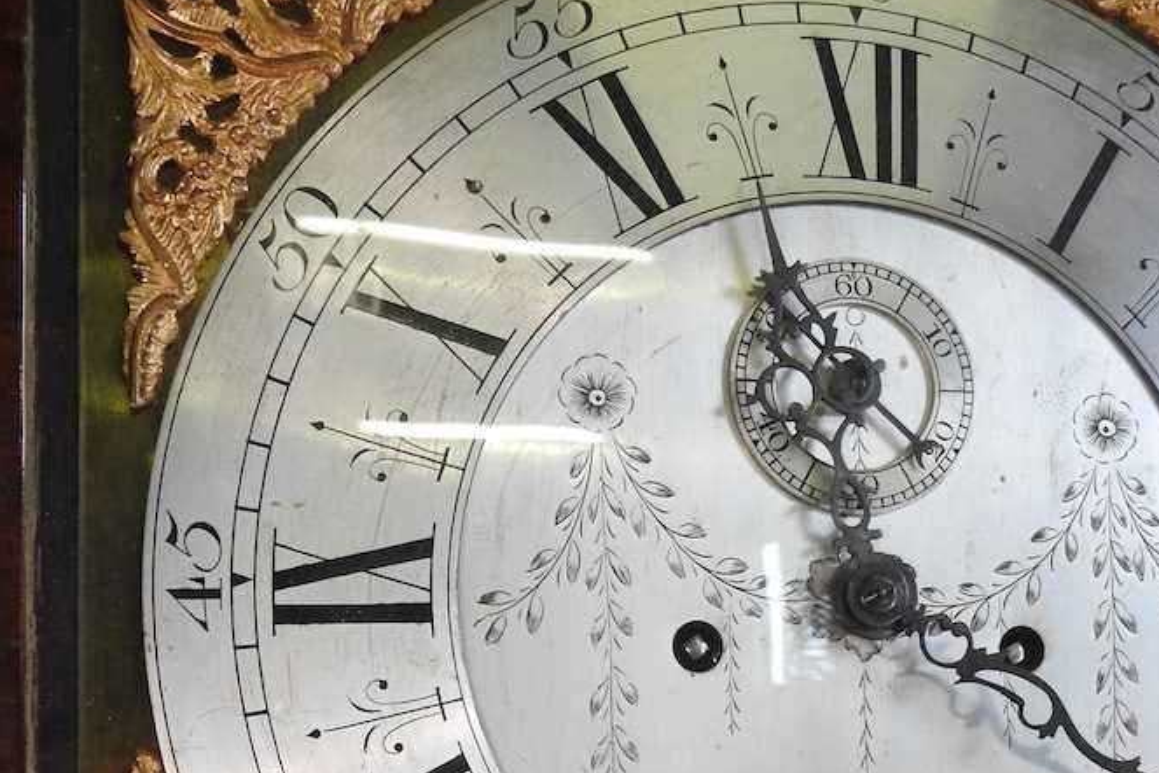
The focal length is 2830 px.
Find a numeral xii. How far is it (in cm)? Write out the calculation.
Position in the image: (883, 118)
Edges: (855, 42), (888, 181)
Apparent size = √((888 − 855)² + (181 − 42)²) = 143 px
Physical size ≈ 3.3 cm
Distance from the camera = focal length × physical size ÷ apparent size = 2830 × 3.3 ÷ 143 = 65.3 cm
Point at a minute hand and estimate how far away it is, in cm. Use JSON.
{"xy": [1124, 768], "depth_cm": 65.2}
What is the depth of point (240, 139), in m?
0.612
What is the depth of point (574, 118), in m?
0.632
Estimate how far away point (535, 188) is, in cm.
62.9
